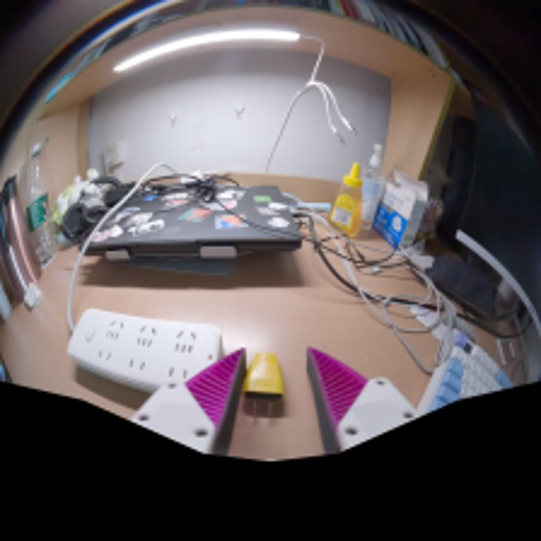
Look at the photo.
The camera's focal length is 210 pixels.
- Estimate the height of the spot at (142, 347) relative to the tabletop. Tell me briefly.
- It's 3.0 centimeters up.
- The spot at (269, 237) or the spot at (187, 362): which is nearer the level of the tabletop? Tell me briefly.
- It's the spot at (187, 362).
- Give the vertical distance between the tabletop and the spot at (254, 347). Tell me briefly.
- Its height is 0.0 centimeters.
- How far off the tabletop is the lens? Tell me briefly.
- It's 19.1 centimeters up.
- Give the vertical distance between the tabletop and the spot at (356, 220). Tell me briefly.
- It's 4.0 centimeters up.
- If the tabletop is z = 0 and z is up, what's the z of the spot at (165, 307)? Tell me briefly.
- Its height is 0.0 centimeters.
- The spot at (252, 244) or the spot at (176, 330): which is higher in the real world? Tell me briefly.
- It's the spot at (252, 244).
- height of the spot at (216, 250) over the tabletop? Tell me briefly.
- Its height is 4.7 centimeters.
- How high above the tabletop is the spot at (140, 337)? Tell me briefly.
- Its height is 3.0 centimeters.
